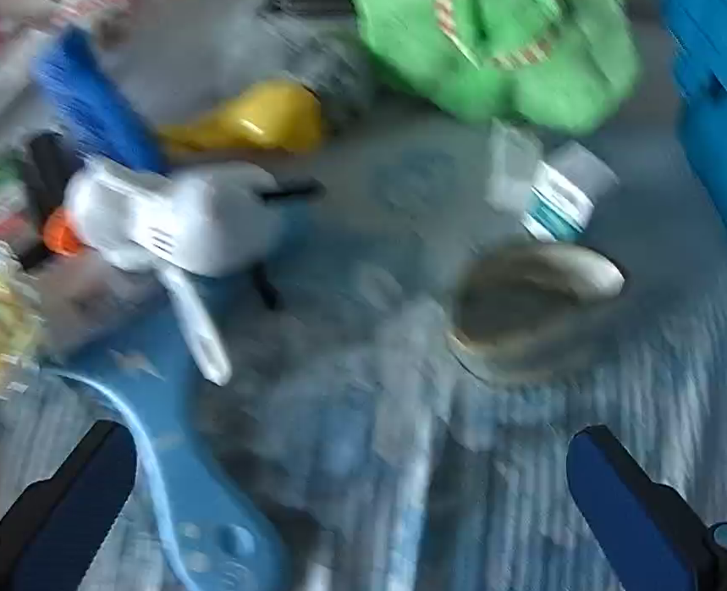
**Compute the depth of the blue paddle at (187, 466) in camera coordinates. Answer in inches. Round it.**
I'd estimate 9 inches.

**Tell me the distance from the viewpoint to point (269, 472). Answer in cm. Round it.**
It's 25 centimeters away.

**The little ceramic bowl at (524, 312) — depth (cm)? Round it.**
Roughly 30 centimeters.

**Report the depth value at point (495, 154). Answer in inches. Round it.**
Point (495, 154) sits about 14 inches away.

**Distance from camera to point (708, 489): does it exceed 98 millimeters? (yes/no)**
yes

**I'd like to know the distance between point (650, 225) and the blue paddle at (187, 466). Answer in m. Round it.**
Around 0.34 meters.

